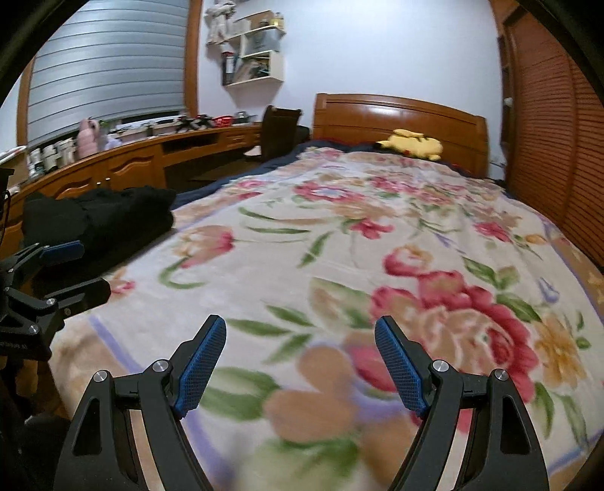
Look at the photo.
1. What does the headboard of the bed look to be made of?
Polished brown wood
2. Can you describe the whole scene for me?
This is a bedroom seen from low over a large bed with a floral cover, with black and blue gripper fingers in the foreground. A curved wooden desk with assorted items runs along the left beneath a window with closed grey blinds. White shelves hang on the far wall, and a tall wooden slatted wardrobe or closet stands on the right.
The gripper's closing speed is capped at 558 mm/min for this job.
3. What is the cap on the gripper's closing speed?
The closing speed is capped at 558 mm/min.
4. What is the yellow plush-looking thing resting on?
It is resting on the far end of the bed, near the headboard.
5. Could you estimate how far the point at <472, 124> is from the camera?
1.106 m
